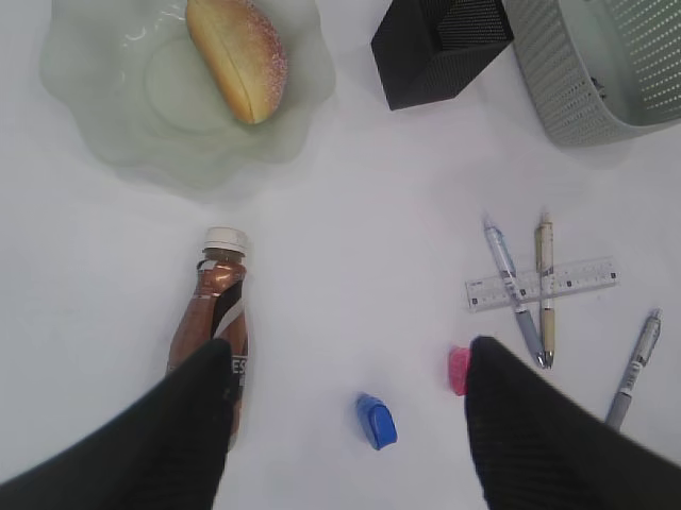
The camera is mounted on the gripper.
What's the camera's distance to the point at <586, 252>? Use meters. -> 0.521 meters
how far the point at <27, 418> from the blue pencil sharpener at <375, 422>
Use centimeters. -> 25.9 centimeters
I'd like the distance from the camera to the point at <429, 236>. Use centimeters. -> 48.7 centimeters
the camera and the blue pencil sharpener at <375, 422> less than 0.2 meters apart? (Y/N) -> N
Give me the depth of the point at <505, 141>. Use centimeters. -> 52.3 centimeters
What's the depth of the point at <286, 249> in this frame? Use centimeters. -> 45.4 centimeters
